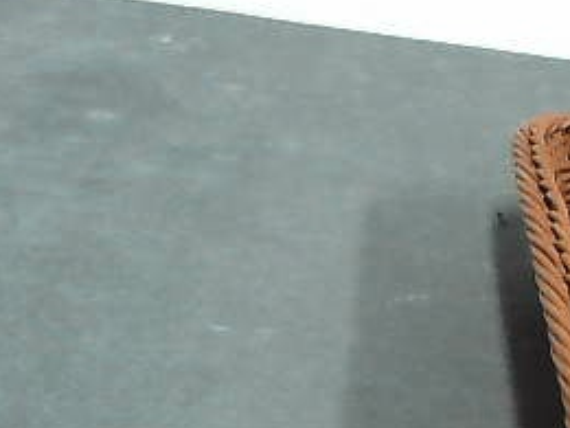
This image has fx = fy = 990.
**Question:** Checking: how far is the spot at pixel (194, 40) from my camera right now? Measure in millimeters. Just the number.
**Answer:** 677

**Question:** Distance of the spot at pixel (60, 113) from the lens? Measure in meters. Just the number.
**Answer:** 0.544

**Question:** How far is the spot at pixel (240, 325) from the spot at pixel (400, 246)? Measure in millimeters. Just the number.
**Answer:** 97

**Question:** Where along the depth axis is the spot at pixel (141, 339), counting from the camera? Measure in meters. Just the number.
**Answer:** 0.363

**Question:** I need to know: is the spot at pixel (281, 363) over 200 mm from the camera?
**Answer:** yes

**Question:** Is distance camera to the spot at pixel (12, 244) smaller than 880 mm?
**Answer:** yes

